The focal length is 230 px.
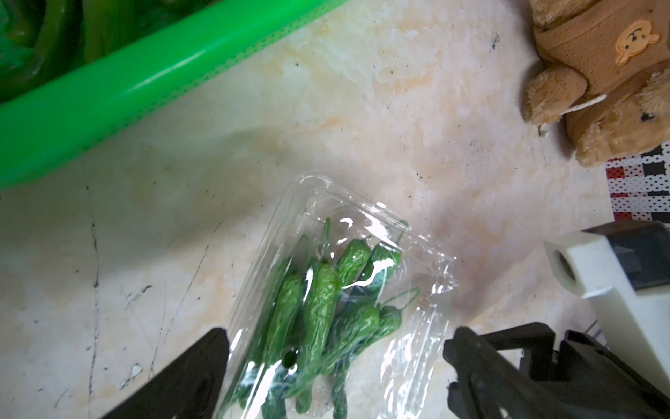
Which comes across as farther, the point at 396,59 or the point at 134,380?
the point at 396,59

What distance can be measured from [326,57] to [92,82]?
167mm

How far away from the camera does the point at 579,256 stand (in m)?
0.147

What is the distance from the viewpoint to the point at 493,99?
276mm

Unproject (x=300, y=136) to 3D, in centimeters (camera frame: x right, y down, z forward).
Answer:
(-3.1, -5.3, 18.9)

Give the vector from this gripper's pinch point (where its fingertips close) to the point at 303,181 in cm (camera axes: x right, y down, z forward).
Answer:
(-2.9, -7.0, 9.5)

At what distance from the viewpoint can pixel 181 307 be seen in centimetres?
15.9

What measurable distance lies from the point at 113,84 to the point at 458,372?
0.148 meters

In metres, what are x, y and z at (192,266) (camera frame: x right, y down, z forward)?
(-0.100, 0.038, 0.161)

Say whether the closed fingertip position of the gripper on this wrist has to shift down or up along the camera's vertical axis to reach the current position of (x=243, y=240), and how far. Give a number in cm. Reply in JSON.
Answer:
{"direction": "up", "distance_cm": 2.8}

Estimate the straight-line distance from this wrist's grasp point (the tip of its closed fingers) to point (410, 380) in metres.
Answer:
0.186

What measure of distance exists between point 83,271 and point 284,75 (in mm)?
178

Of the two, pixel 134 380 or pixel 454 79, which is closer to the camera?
pixel 134 380

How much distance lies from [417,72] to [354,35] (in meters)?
0.072

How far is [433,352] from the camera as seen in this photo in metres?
0.240

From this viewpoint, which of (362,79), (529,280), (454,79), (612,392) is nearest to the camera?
(612,392)

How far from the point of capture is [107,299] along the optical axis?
144 mm

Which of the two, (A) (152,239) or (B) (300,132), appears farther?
(B) (300,132)

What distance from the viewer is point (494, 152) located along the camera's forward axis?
27.5cm

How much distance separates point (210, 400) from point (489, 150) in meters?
0.316

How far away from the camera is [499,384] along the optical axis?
0.068 m

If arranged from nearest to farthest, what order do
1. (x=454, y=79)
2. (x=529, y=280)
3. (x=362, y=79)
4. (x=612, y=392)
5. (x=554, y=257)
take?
(x=612, y=392) → (x=554, y=257) → (x=362, y=79) → (x=454, y=79) → (x=529, y=280)

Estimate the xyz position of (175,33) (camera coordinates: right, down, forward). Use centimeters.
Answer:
(-5.2, -5.2, 7.5)

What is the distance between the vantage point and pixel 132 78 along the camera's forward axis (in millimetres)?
70

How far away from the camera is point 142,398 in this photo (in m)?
0.061

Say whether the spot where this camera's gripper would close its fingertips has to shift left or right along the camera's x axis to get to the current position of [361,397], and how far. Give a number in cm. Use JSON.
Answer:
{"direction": "right", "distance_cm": 2.0}

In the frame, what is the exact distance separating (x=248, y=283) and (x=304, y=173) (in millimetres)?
89
